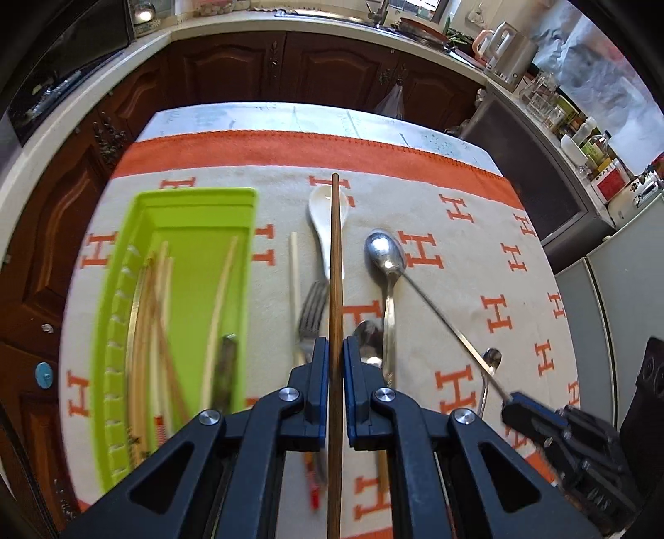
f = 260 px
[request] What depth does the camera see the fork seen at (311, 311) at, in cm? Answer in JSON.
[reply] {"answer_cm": 20.3}
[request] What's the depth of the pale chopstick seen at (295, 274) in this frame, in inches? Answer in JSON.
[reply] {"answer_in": 8.6}
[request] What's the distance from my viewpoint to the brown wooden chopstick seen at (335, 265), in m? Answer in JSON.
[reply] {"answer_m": 0.154}
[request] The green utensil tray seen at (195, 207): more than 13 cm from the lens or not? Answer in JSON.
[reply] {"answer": true}
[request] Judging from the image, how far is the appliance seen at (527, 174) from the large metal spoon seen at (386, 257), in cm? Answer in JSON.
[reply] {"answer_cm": 73.0}
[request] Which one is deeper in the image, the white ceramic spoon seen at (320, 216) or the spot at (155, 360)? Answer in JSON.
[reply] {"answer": "white ceramic spoon seen at (320, 216)"}
